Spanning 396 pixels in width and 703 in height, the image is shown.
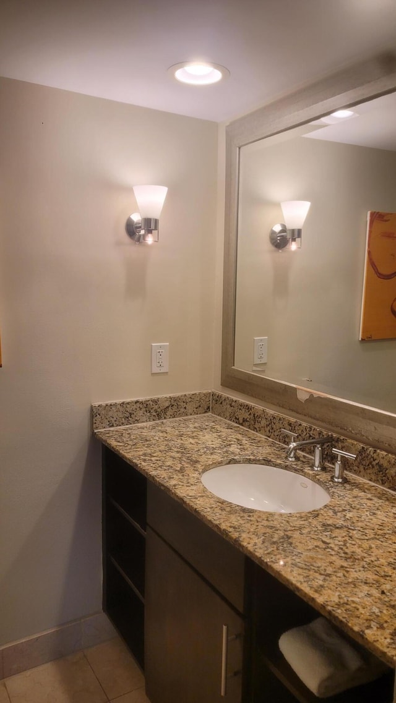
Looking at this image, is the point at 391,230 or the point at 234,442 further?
the point at 234,442

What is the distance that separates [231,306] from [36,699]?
1.63 metres

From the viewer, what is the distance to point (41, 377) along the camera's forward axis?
188 cm

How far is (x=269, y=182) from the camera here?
76.3 inches

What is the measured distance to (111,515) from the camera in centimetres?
204

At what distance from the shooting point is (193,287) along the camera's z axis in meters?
2.16

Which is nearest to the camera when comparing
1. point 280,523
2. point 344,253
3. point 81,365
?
point 280,523

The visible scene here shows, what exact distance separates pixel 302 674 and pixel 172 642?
56cm

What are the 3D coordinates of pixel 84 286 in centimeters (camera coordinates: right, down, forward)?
(-43, -24, 191)

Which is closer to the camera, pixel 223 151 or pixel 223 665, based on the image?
pixel 223 665

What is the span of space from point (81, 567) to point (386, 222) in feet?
5.64

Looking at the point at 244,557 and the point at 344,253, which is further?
the point at 344,253

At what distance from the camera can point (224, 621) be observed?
1265 mm

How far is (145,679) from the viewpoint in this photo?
1.81 metres

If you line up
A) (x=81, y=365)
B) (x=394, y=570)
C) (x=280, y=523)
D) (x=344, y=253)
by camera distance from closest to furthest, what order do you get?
1. (x=394, y=570)
2. (x=280, y=523)
3. (x=344, y=253)
4. (x=81, y=365)

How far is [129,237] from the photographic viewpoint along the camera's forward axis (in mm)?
1966

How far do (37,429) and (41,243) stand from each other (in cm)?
68

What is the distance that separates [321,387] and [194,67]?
109 cm

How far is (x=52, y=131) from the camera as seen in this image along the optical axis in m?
1.79

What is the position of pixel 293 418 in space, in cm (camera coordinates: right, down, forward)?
(34, 24, 183)

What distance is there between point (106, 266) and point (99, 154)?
41 centimetres

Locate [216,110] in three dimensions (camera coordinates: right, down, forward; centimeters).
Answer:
(7, -93, 195)

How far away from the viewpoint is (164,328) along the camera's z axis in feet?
6.92
